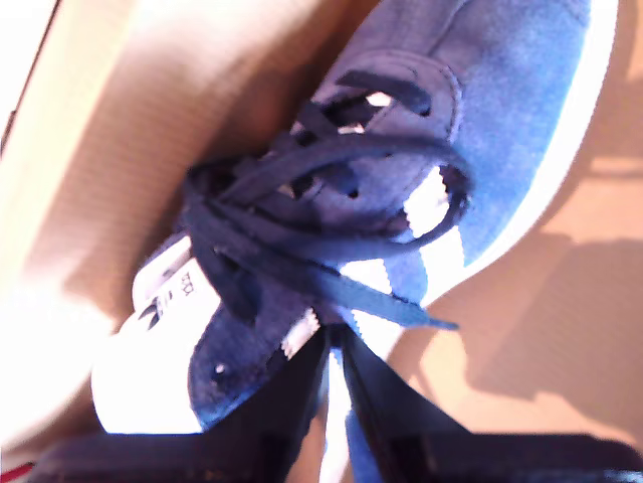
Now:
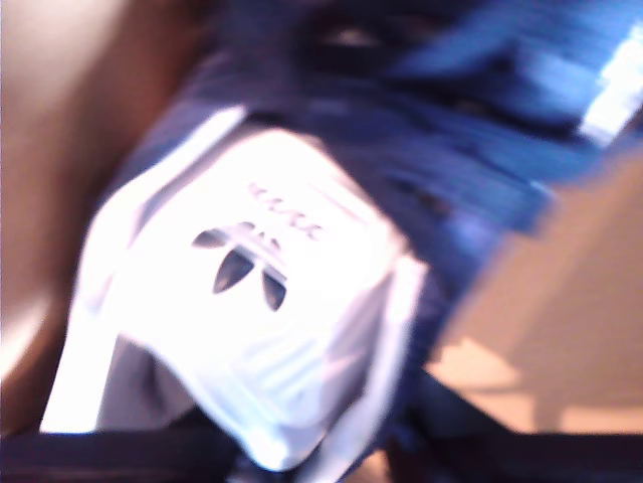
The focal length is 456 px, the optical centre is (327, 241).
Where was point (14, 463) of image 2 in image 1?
on the gripper
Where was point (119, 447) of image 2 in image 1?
on the gripper
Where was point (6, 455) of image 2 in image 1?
on the gripper
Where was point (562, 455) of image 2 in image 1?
on the gripper
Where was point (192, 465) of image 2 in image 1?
on the gripper
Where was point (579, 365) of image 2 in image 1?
hidden
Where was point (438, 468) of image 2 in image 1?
on the gripper
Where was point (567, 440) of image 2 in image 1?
on the gripper
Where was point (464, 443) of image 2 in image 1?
on the gripper
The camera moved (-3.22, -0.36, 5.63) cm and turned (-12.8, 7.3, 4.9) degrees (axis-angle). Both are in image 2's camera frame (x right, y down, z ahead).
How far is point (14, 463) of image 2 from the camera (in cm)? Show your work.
Same point in image 1: it moves with the camera, so can't triangulate
Depth by eye ≈ 5.3 cm
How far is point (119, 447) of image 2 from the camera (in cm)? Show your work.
Same point in image 1: it moves with the camera, so can't triangulate
Depth by eye ≈ 5.5 cm
